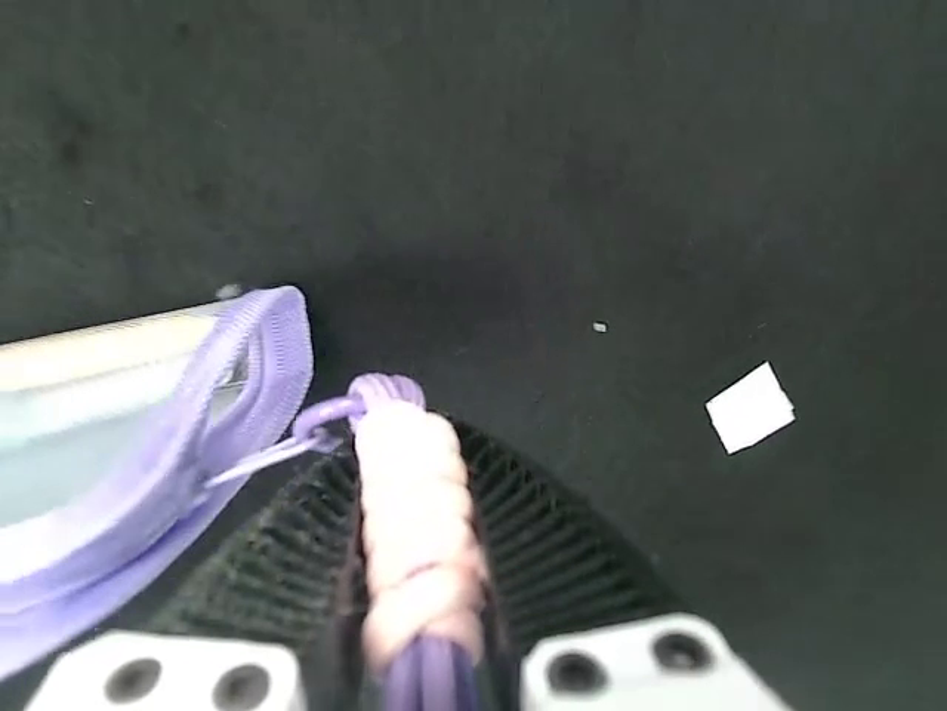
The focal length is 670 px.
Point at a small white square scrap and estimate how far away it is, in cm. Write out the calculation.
Location: (750, 408)
Edges: (713, 427), (785, 389)
Size in the image = √((785 − 713)² + (427 − 389)²) = 81 px
Real size ≈ 2.6 cm
Distance = focal length × real size ÷ size in the image = 670 × 2.6 ÷ 81 = 21.5 cm
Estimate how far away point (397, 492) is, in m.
0.111
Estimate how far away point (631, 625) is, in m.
0.082
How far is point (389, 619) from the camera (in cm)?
9.5
